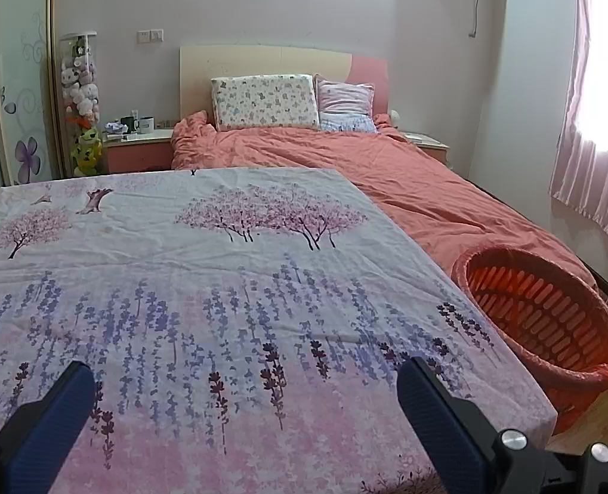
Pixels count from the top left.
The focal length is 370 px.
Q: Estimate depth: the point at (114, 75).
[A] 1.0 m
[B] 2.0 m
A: [B]
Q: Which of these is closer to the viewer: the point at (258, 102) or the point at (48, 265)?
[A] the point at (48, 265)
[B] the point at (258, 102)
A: [A]
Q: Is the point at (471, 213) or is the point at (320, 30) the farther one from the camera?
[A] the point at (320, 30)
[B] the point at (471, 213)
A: [A]
